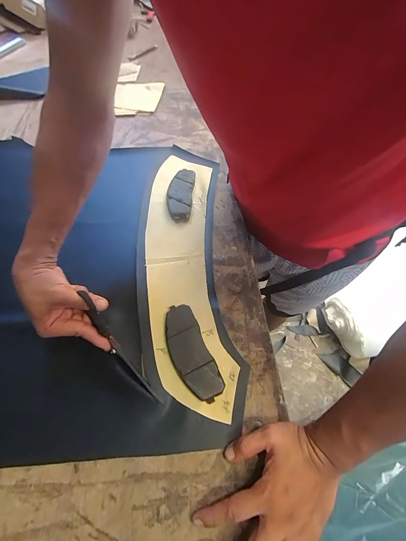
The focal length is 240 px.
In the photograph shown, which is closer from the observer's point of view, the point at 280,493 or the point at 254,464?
the point at 280,493

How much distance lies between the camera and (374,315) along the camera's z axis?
1046mm

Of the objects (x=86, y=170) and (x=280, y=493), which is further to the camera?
(x=86, y=170)

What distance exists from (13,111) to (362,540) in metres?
1.456

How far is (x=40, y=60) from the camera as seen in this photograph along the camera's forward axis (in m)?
0.874

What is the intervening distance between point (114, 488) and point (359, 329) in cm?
112.9

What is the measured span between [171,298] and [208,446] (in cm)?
21.2

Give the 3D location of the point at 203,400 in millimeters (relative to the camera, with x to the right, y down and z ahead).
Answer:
(1, 179, 336)

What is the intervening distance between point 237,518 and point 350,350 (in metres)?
1.083

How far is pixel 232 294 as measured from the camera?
0.420m

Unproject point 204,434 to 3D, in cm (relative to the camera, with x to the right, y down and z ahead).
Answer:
(0.2, 21.4, 31.9)

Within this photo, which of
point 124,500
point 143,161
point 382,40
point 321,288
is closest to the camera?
point 382,40

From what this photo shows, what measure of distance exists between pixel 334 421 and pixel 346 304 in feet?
3.412

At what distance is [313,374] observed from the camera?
46.22 inches

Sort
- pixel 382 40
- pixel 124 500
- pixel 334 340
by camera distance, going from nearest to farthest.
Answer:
pixel 382 40
pixel 124 500
pixel 334 340

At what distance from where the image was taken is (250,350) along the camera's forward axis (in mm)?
374

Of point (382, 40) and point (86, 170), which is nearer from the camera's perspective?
point (382, 40)

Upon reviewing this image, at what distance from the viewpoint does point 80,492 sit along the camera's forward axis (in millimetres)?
292

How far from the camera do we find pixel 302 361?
1.207 metres

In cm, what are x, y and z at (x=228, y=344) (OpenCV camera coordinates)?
(4.0, 11.3, 37.6)

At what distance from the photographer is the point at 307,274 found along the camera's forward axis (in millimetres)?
514

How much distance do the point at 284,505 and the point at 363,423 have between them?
0.407ft

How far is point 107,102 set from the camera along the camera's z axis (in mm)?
316
